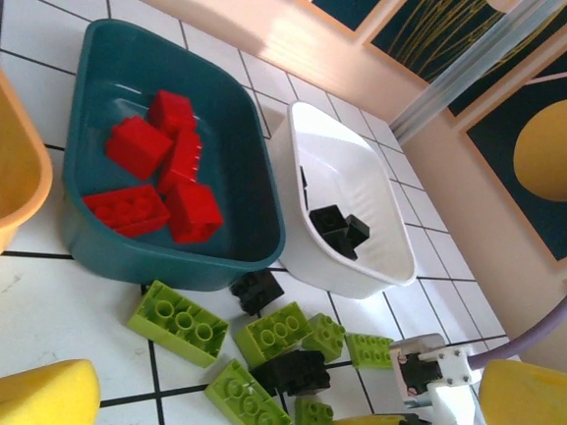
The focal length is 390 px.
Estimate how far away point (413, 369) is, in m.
0.232
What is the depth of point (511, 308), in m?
0.687
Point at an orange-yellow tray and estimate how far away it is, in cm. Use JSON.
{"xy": [4, 177], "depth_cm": 24.6}
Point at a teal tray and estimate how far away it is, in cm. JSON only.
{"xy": [236, 147], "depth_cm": 40.2}
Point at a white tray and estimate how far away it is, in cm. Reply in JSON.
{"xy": [343, 167], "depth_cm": 55.7}
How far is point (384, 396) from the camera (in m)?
0.379
